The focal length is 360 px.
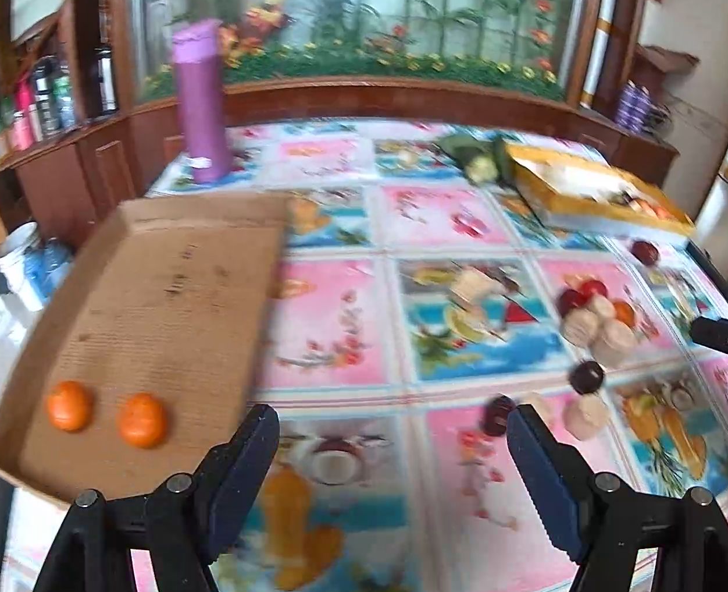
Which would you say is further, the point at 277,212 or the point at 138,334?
the point at 277,212

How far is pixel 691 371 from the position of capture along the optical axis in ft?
0.745

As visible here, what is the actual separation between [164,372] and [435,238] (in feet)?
0.889

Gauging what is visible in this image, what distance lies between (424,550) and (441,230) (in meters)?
0.294

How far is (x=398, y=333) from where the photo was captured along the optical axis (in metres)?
0.261

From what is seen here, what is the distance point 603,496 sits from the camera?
2.29 inches

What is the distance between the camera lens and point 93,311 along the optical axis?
26.1 centimetres

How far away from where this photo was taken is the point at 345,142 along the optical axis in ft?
1.709

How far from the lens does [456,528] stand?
0.159 m

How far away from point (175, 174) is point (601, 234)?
1.946ft

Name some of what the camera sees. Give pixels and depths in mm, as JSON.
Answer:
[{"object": "dark plum", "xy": [588, 377], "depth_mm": 212}, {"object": "flat cardboard tray", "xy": [163, 298], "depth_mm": 274}]

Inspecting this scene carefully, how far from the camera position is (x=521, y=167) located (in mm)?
407

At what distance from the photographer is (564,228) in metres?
0.376

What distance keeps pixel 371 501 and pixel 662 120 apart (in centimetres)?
189.8

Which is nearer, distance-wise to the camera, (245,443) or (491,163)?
(245,443)

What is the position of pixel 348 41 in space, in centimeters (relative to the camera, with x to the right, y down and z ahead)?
(-7.7, -93.5, 107.1)

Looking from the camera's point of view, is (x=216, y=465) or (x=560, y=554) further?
(x=560, y=554)

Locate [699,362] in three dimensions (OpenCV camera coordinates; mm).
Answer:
(333, 62, 233)
